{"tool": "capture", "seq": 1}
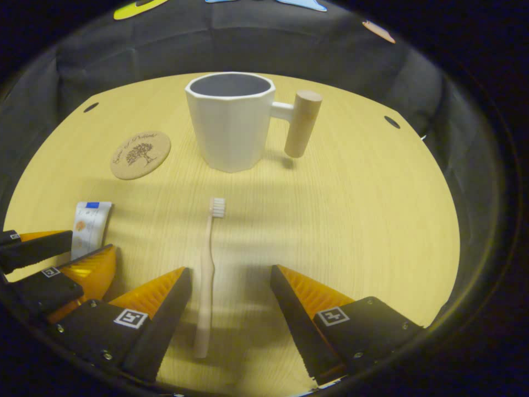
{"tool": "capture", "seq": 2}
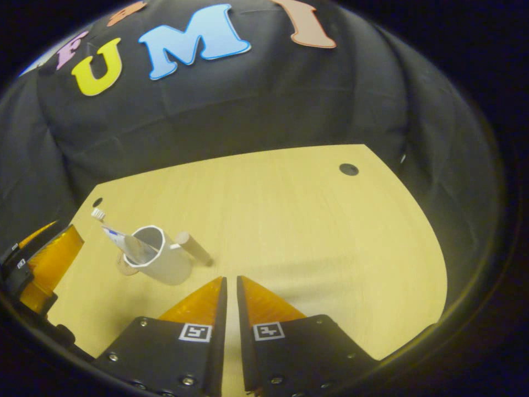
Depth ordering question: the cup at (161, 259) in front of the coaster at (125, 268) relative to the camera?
Yes
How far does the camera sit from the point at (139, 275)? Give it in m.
Estimated at 0.250m.
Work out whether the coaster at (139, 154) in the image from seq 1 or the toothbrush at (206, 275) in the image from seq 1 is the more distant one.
I think the coaster.
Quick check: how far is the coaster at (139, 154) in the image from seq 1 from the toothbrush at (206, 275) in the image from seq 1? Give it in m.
Just about 0.185m.
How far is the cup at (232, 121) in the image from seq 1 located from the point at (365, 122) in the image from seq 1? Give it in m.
~0.335m
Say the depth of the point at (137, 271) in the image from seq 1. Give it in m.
It's 0.122m away.
